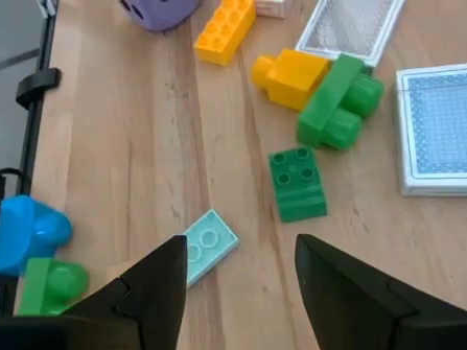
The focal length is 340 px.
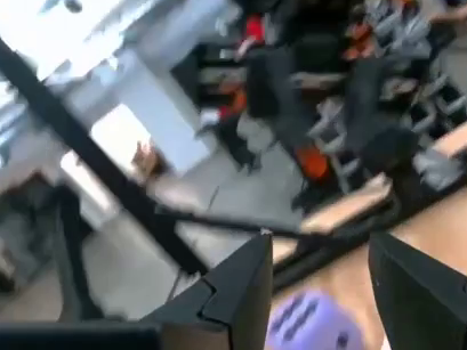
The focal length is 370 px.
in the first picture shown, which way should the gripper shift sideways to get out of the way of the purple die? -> Right.
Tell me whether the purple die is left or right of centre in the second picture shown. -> Right.
